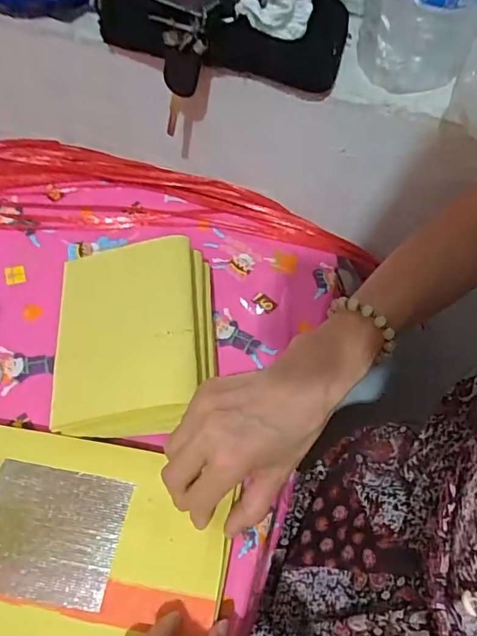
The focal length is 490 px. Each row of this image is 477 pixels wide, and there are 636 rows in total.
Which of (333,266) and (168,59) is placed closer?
(168,59)

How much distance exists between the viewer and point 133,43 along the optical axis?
0.446 m

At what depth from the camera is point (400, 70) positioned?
0.411m

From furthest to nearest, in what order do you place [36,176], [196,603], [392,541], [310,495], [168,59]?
[36,176] → [310,495] → [168,59] → [392,541] → [196,603]

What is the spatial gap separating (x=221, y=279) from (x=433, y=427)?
9.46 inches

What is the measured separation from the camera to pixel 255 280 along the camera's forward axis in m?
0.491

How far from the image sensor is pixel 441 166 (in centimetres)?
45.1

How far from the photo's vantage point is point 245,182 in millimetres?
534

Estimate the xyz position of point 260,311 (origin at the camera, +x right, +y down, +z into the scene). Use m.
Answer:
(0.021, -0.004, 0.474)

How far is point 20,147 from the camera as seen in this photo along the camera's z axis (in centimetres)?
56.9

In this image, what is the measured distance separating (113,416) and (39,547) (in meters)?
0.104

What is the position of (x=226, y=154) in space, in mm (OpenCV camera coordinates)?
(-11, -159, 517)

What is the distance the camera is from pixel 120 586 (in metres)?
0.317

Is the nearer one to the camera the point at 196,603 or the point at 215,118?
the point at 196,603

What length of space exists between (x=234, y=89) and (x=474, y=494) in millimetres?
380

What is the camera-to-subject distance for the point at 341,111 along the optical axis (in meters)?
0.438

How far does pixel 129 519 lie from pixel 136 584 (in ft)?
0.147

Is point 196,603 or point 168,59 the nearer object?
point 196,603

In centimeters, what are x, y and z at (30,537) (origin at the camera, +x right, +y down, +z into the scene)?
(-14.8, 15.7, 33.4)

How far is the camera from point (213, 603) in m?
0.307

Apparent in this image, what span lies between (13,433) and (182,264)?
19.0cm

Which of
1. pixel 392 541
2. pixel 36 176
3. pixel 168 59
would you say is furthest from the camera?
pixel 36 176
